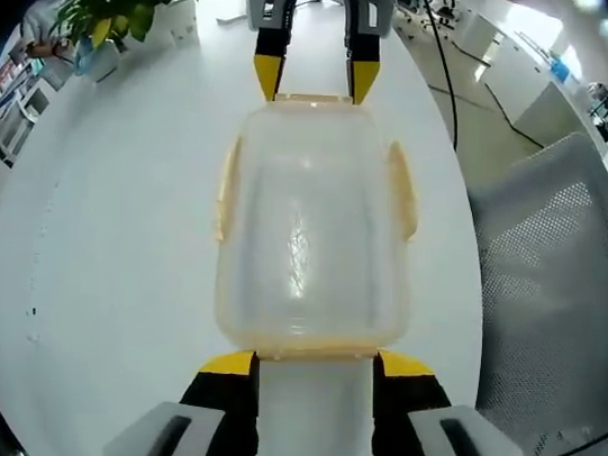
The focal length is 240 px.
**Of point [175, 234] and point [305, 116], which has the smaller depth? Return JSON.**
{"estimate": "point [175, 234]"}

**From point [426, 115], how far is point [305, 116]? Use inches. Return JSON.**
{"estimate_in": 6.7}

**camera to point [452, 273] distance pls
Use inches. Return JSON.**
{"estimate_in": 7.6}

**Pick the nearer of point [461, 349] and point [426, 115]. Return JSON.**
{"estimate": "point [461, 349]"}

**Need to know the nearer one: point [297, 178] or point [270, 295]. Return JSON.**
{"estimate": "point [270, 295]"}

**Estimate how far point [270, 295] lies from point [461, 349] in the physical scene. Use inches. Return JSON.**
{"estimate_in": 7.3}

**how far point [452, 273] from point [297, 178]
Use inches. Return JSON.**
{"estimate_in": 7.0}

